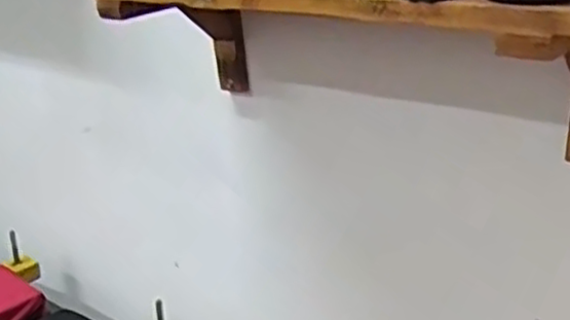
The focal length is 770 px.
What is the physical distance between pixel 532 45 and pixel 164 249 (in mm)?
1041

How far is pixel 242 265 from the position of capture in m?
1.48

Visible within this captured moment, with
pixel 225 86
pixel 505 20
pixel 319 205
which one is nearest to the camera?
pixel 505 20

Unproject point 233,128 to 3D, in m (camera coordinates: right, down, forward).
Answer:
(-0.091, -0.057, 1.364)

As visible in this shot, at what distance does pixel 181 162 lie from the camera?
151.5 cm

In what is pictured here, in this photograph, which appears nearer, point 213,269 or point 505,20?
point 505,20

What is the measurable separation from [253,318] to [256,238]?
0.15 m

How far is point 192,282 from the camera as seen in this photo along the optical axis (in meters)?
1.51

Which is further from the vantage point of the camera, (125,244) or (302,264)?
(125,244)

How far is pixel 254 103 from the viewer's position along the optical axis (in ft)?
4.15

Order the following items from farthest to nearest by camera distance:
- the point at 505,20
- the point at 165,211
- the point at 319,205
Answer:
the point at 165,211 > the point at 319,205 > the point at 505,20

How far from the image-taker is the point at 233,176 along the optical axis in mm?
1468

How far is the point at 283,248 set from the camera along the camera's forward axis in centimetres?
144.9

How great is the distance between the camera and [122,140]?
1560 mm

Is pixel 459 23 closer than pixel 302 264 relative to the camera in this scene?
Yes

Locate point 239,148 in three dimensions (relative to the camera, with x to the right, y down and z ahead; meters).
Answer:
(-0.084, -0.021, 1.421)

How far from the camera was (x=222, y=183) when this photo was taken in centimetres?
148.5

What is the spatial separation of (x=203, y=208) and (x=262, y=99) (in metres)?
0.34

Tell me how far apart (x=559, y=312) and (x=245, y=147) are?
23.53 inches

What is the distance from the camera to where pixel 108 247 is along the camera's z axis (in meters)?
1.65

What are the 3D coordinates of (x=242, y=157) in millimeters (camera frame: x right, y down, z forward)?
(-79, -4, 1433)

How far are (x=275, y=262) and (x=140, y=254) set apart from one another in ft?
1.00

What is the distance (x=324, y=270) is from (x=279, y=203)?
14.8 centimetres
